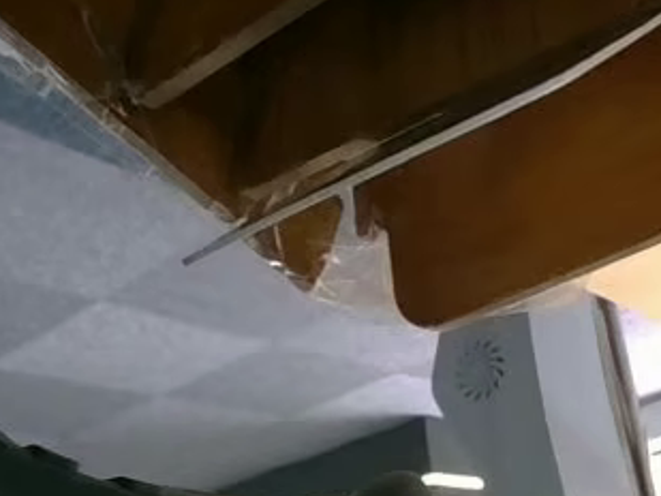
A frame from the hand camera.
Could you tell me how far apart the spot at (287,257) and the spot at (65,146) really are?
around 160 cm
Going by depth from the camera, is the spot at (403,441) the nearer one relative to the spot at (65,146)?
no
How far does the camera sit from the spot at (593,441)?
around 133 cm
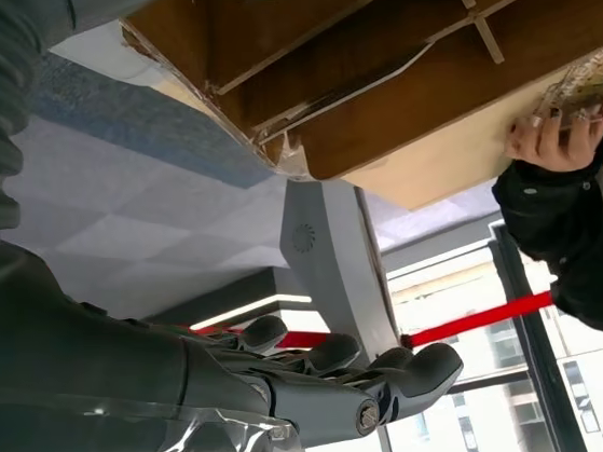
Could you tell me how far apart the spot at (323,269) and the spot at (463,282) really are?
around 265 cm
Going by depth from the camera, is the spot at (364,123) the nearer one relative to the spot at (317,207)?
yes
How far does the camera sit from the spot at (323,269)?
around 137 cm
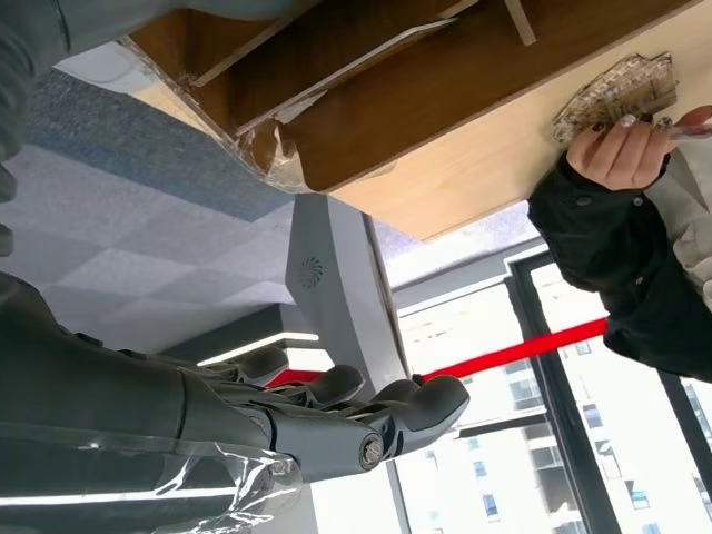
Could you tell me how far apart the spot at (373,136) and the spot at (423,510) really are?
around 389 cm
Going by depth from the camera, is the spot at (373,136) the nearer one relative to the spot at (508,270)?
yes
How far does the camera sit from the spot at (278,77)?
around 17 cm
